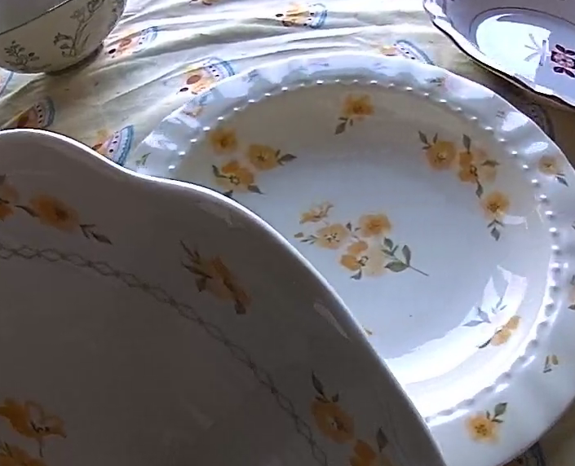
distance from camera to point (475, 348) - 172 millimetres
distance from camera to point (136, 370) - 106 millimetres
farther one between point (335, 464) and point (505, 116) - point (505, 116)
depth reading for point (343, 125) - 240 millimetres
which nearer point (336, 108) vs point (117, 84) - point (336, 108)
